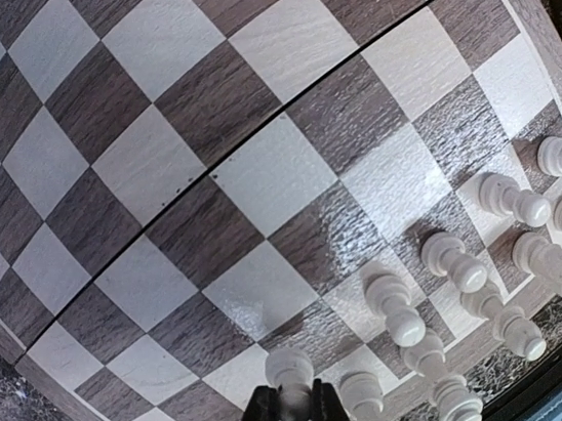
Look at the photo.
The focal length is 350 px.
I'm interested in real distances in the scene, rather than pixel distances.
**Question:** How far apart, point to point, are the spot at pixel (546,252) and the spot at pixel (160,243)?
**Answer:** 140 mm.

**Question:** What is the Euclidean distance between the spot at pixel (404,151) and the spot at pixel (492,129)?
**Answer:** 37 mm.

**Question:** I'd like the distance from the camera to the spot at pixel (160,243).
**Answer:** 115 mm.

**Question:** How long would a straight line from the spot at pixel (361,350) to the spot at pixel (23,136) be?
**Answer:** 154 mm.

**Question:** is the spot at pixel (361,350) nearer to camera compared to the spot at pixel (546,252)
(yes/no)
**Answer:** No.

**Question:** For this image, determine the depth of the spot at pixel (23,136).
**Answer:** 103 mm.

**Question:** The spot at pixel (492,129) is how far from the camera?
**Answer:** 109 mm.

